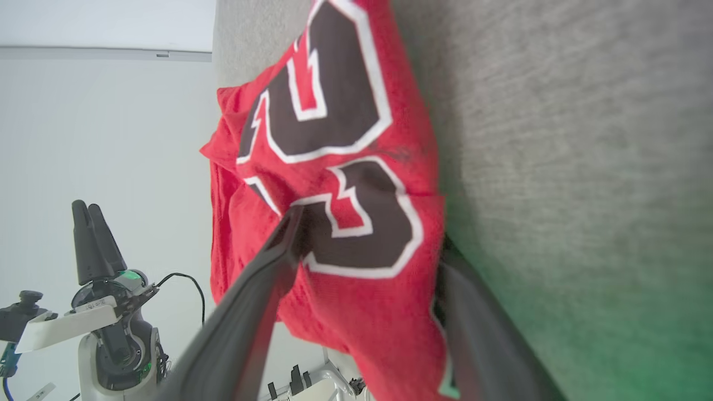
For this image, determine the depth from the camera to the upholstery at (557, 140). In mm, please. 56
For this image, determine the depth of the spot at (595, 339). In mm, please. 61
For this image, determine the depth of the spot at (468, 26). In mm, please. 63
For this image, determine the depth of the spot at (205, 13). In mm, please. 698
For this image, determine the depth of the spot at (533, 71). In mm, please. 55
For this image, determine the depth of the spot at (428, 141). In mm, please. 76
